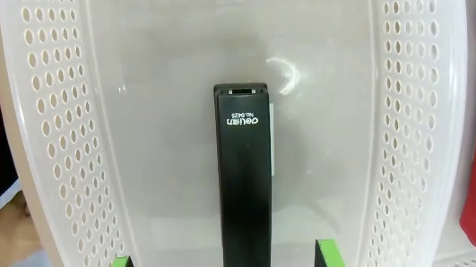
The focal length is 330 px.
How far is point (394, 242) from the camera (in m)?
0.19
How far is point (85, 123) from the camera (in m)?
0.19
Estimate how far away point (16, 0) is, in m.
0.12
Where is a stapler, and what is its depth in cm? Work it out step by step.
Position in the image: (243, 183)
Edges: (218, 187), (270, 184)
Size in the image = √((270 − 218)² + (187 − 184)²) = 52 px
Real size ≈ 2.8 cm
Depth = focal length × real size / size in the image = 330 × 2.8 / 52 = 17.8 cm
